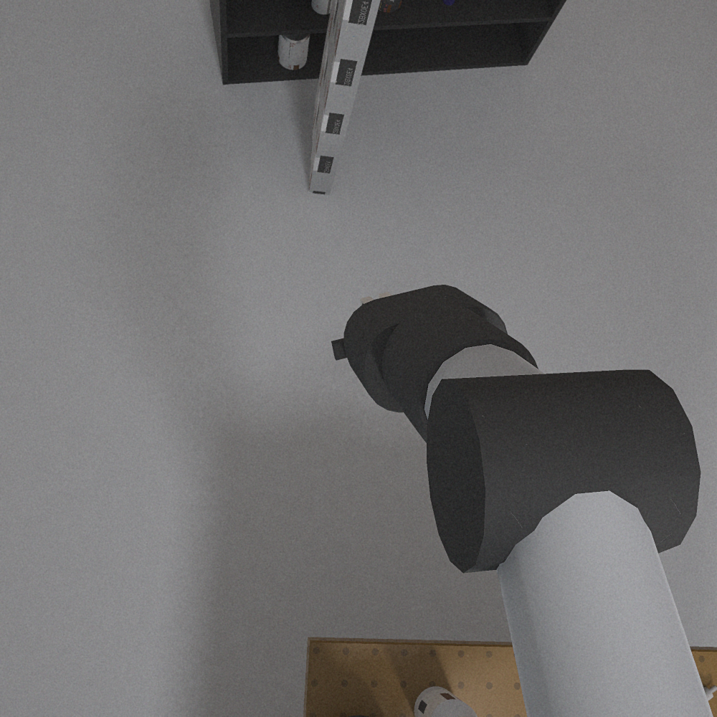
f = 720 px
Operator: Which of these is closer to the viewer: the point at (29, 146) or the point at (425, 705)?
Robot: The point at (425, 705)
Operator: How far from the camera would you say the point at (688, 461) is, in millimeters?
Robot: 239 mm
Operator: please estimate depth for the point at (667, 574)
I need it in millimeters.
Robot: 1673 mm
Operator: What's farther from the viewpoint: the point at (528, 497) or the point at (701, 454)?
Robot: The point at (701, 454)
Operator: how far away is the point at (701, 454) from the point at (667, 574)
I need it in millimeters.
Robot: 308 mm
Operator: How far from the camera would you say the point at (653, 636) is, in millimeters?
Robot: 209 mm
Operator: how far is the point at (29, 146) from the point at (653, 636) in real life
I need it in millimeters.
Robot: 1798 mm
